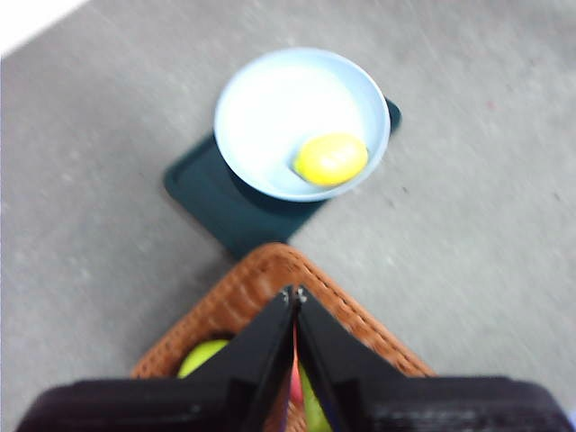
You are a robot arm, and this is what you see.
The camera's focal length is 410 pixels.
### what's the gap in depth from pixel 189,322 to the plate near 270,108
My estimate is 6.2 inches.

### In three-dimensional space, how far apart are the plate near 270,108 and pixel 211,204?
It comes to 5.9 inches.

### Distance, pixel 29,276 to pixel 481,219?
20.1 inches

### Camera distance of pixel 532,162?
18.9 inches, roughly.

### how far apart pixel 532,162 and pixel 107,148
The distance is about 20.4 inches.

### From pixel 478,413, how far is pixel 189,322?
They're about 13.7 inches apart.

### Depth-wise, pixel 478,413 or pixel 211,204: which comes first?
Closer: pixel 478,413

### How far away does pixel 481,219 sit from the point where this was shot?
I'd estimate 18.0 inches.

